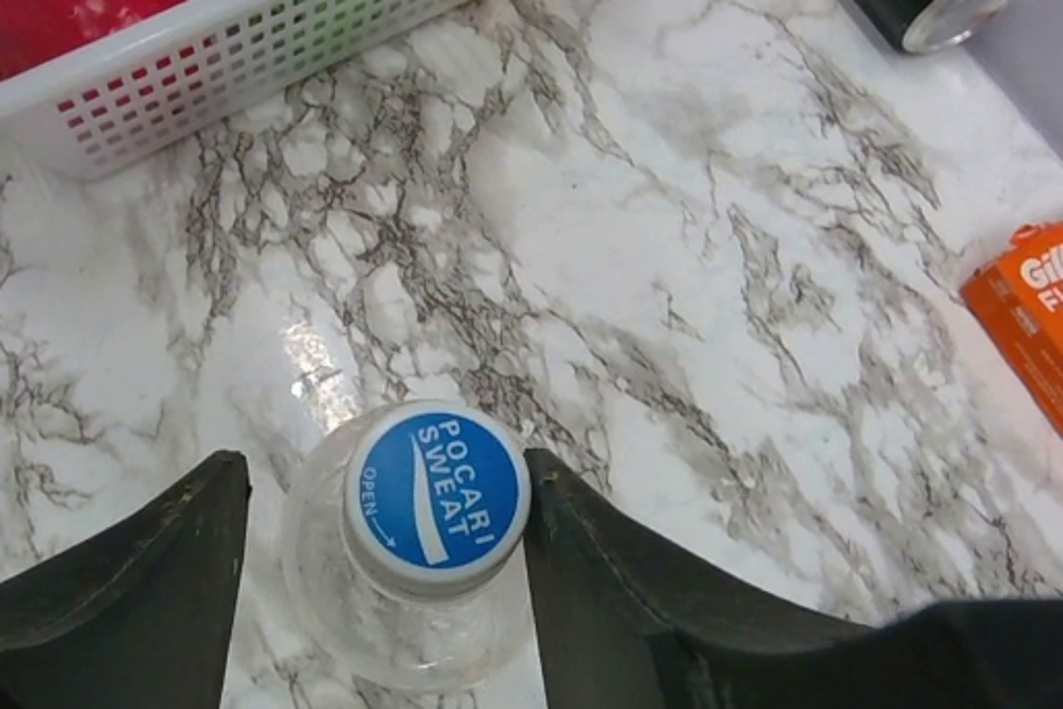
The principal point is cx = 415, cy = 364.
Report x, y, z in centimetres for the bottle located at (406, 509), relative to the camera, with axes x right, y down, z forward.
(-0.1, 2.3, 12.7)
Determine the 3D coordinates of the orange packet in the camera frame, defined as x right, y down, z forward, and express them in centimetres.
(25.9, -2.9, 34.5)
